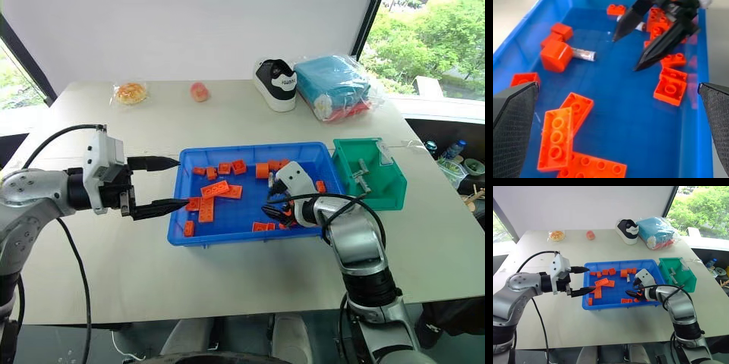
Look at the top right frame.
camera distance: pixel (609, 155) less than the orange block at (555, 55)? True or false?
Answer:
true
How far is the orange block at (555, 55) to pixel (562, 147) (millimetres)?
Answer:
116
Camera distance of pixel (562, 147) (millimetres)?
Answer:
213
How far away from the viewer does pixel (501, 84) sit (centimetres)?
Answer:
25.2
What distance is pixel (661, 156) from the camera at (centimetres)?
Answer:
22.6
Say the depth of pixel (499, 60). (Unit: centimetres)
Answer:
24.3
